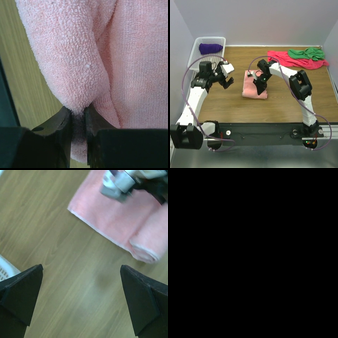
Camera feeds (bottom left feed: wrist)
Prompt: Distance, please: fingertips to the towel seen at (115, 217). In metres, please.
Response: 0.240 m

